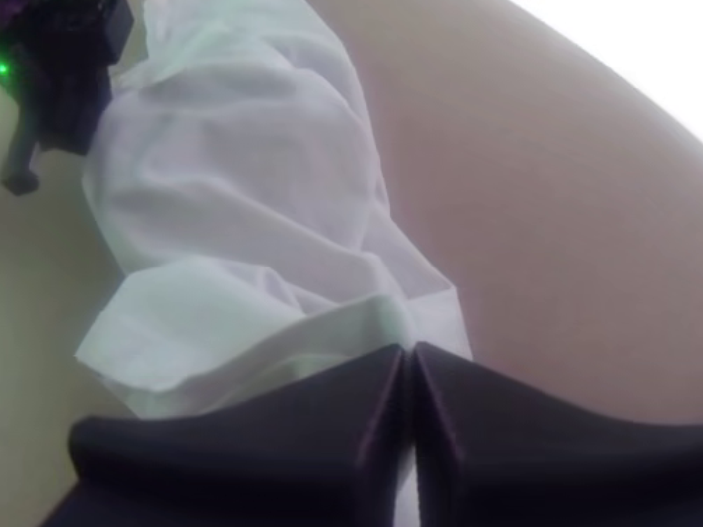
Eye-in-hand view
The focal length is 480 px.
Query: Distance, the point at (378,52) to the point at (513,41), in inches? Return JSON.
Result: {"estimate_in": 5.3}
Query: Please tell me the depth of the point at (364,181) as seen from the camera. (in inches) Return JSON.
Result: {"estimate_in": 11.0}
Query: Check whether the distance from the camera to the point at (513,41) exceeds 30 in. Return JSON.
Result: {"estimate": false}
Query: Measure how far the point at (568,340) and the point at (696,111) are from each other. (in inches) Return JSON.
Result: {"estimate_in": 19.2}
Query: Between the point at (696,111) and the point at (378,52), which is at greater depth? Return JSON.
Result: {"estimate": "point at (696,111)"}
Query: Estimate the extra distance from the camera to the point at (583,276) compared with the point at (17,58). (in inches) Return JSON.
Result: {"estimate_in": 3.3}
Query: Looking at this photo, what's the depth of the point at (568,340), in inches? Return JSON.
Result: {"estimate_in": 11.3}
